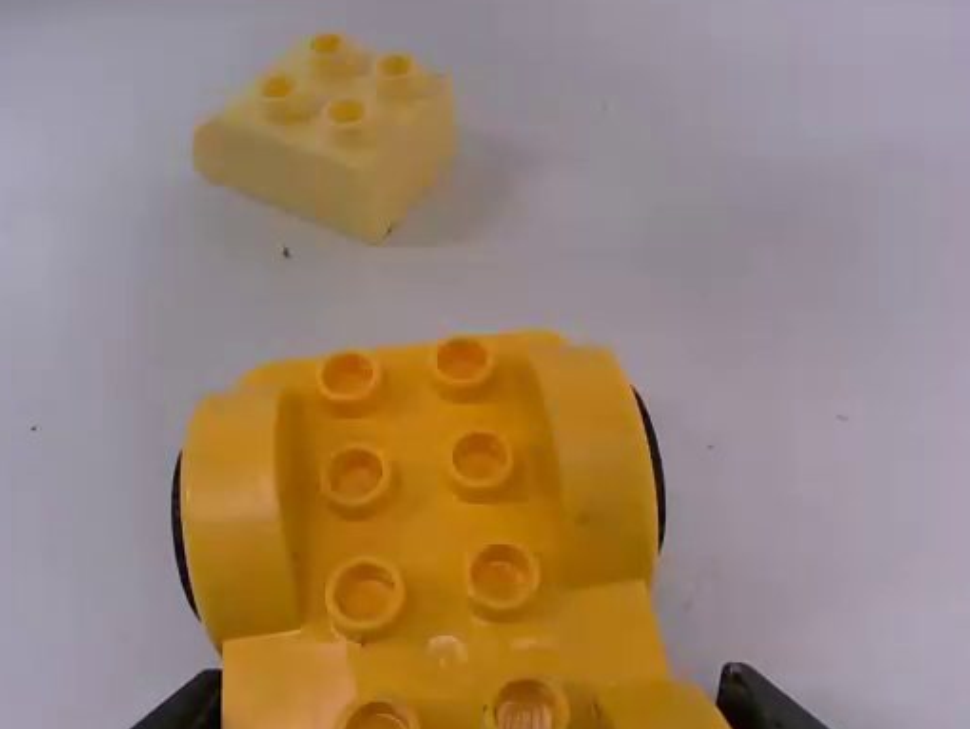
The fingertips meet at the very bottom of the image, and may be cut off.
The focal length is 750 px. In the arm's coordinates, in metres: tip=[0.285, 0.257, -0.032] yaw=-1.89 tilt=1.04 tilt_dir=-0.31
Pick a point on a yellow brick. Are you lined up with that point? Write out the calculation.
Yellow brick: pixel (324, 141)
Where the gripper would land if it went straight down: (475, 712)
Offset right in the picture: about -0.027 m
Offset up in the picture: about 0.105 m
Picture right, in the arm's axes = (cos(yaw), sin(yaw)) = (cos(-1.89), sin(-1.89)) = (-0.314, -0.949)
Picture up, in the arm's axes = (-sin(yaw), cos(yaw)) = (0.949, -0.314)
Move = offset right * picture right + offset up * picture up = -0.027 * (-0.314, -0.949) + 0.105 * (0.949, -0.314) = (0.108, -0.007) m
Target = tip + move = (0.285, 0.257) + (0.108, -0.007) = (0.393, 0.250) m
Distance to move = sqrt(0.108^2 + (-0.007)^2) = 0.108 m
Lined up (within 0.02 m)? 0.108 >= 0.02, so no
